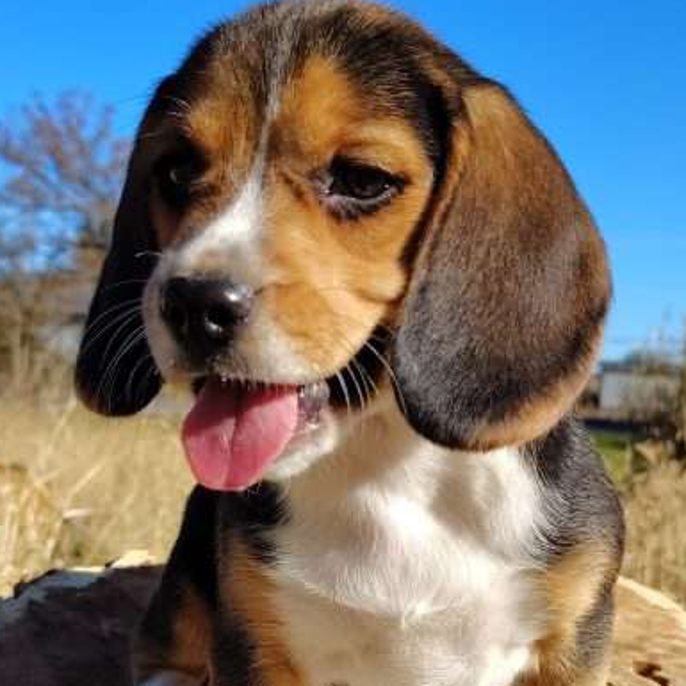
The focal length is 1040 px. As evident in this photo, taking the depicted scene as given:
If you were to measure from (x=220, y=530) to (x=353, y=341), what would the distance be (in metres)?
0.75

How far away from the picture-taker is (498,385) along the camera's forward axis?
2063 mm

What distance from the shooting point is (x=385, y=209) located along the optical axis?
2.06 m

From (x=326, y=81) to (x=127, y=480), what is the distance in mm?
6168

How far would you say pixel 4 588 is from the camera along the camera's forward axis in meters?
4.73

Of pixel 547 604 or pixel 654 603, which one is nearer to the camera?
pixel 547 604

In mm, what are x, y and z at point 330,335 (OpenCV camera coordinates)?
(-23, -13, 1909)

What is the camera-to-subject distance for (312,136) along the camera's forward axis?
80.4 inches

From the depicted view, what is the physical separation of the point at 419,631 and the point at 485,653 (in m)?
0.17

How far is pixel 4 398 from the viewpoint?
36.2ft

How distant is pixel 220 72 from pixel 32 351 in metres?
14.0

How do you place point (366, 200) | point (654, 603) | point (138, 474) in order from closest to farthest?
point (366, 200) < point (654, 603) < point (138, 474)

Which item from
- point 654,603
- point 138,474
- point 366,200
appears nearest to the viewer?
point 366,200

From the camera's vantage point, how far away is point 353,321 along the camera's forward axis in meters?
1.97

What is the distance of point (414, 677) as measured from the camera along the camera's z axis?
2263mm

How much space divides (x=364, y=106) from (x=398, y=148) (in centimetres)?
12

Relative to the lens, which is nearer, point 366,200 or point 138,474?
point 366,200

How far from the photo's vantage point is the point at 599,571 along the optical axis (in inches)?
91.9

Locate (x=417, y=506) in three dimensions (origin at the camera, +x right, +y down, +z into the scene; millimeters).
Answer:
(161, 352, 2233)

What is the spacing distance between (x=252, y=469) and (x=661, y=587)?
4265mm

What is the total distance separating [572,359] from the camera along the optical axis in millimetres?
2120

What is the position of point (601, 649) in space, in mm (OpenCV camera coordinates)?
(589, 698, 2370)

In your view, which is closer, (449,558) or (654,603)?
(449,558)
